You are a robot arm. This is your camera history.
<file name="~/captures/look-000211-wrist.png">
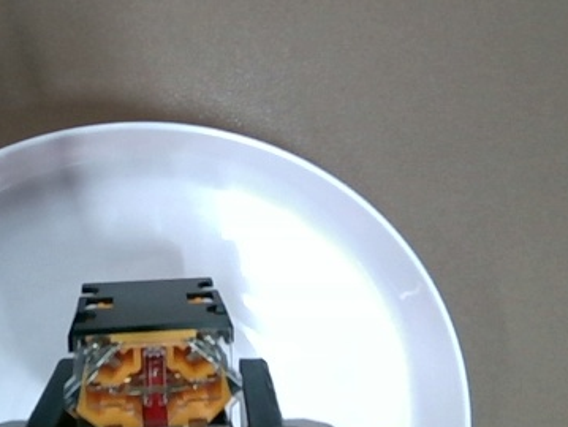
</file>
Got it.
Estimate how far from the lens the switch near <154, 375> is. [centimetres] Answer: 12.5 cm
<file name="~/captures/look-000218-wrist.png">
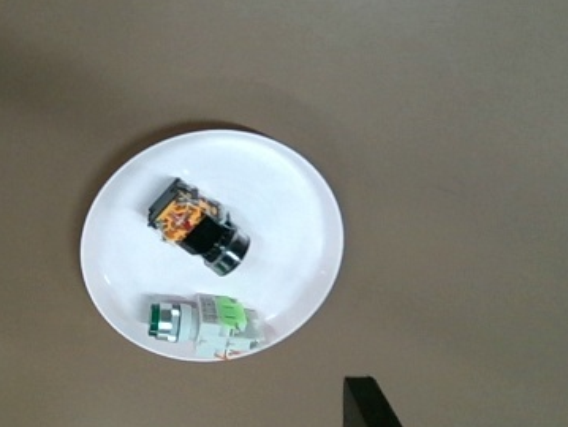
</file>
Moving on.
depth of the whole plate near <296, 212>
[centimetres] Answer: 44.0 cm
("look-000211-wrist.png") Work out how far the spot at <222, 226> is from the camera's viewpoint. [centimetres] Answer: 16.7 cm
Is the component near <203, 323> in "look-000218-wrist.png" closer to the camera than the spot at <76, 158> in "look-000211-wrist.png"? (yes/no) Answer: No
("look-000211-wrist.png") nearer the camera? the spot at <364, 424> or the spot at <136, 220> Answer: The spot at <136, 220>
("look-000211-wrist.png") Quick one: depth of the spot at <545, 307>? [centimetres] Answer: 20.8 cm
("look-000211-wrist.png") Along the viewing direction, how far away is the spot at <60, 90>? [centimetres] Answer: 15.2 cm
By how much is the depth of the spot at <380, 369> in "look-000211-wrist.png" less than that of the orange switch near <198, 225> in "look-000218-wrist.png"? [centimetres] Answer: 21.3 cm
